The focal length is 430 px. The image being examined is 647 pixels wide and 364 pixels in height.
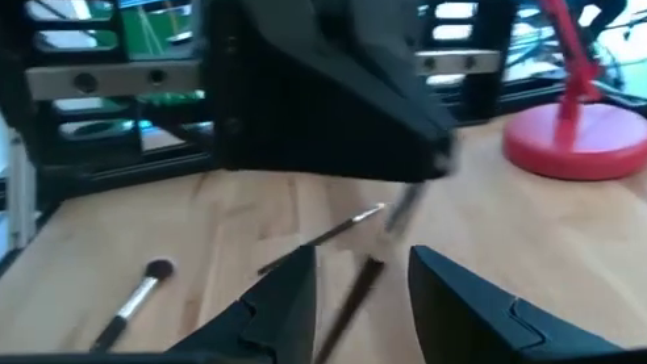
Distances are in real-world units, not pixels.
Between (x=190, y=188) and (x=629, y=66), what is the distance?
134.69 inches

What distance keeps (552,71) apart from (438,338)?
2.182ft

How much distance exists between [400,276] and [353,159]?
260mm

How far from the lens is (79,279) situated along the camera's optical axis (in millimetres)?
416

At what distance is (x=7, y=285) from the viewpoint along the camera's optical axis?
0.427 metres

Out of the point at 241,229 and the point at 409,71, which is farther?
the point at 241,229

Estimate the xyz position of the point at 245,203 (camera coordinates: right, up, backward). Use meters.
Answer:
(-0.090, -0.024, -0.491)

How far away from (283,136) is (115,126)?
0.214ft

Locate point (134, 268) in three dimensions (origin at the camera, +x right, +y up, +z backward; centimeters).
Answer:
(-18.5, -8.5, -41.8)

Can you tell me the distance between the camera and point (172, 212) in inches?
19.69

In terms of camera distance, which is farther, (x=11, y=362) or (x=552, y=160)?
(x=552, y=160)

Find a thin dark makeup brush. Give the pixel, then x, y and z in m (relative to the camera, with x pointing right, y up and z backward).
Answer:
(334,231), at (0.011, -0.048, -0.414)

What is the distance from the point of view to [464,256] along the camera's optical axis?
355mm

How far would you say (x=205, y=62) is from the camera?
127 mm

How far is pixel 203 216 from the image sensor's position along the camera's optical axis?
483 mm

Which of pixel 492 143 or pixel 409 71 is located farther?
pixel 492 143

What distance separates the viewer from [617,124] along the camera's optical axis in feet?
1.485

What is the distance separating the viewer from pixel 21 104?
0.126m
